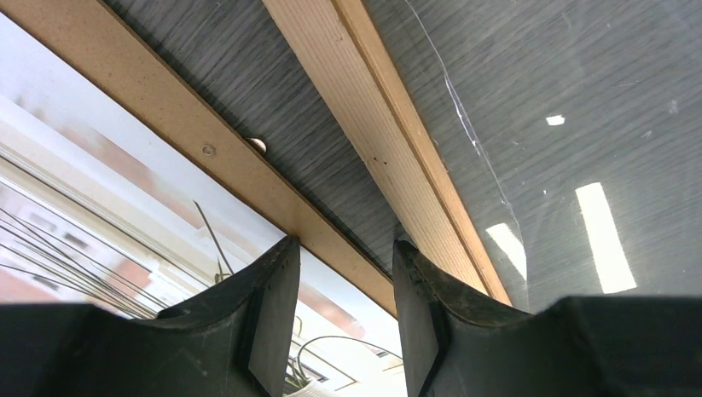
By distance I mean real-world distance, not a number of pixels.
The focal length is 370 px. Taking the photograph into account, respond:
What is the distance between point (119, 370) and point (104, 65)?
10.6 centimetres

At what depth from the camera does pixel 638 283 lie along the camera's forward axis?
0.508 feet

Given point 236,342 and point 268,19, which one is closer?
point 236,342

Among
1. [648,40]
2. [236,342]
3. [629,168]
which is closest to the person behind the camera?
[236,342]

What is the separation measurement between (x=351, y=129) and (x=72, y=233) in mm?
125

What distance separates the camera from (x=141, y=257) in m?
0.16

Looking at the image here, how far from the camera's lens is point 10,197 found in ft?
0.46

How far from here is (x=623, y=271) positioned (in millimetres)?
152

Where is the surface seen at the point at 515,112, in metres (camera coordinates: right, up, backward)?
(0.053, 0.028, -0.117)

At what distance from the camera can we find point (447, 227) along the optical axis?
140mm

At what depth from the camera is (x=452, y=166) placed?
0.428 ft

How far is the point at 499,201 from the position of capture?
0.14 metres

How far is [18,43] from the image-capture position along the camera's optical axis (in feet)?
0.36

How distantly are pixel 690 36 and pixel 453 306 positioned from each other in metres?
0.10

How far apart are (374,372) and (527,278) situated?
0.323 ft

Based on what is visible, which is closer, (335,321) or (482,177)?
(482,177)

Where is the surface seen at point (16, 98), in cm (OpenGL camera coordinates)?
(-10.8, 3.2, -11.8)

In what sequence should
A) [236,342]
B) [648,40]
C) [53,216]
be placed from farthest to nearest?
[53,216], [648,40], [236,342]

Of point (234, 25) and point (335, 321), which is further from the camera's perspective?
point (335, 321)

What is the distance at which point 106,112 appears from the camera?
0.392 feet

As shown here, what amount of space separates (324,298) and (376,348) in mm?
45

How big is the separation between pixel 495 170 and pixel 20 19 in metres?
0.15

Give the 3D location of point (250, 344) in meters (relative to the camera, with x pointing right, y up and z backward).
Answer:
(-0.021, -0.030, -0.076)
